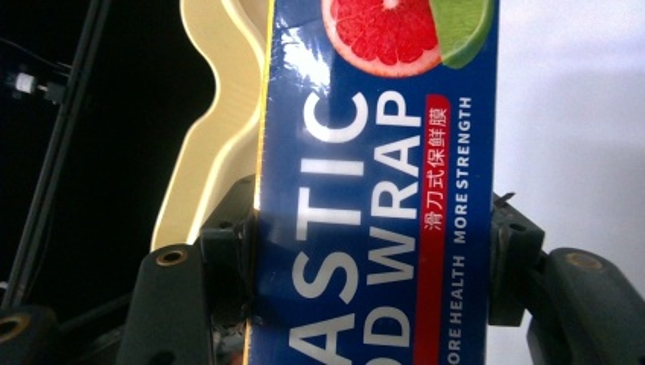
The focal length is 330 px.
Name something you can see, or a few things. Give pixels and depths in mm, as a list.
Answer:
- plastic wrap box [381, 189]: 78 mm

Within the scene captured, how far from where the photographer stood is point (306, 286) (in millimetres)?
79

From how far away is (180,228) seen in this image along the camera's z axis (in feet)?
1.24

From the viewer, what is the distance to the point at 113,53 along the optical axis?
35.34 inches

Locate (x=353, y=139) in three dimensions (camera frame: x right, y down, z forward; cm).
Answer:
(0.8, -1.0, 7.9)

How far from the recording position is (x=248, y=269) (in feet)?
0.26

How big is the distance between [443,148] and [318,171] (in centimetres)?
3.0

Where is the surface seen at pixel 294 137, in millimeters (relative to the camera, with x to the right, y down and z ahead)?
(-7, -11, 80)

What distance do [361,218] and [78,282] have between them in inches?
47.76

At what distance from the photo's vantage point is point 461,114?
3.06 inches

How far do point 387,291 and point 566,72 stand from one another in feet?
0.70

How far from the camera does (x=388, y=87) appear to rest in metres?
0.08

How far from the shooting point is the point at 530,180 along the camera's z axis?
0.688ft

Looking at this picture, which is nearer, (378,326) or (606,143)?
(378,326)

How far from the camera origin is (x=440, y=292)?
0.251ft

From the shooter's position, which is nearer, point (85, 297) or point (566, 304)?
point (566, 304)

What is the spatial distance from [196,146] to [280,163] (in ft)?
1.01

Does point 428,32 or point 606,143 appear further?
point 606,143
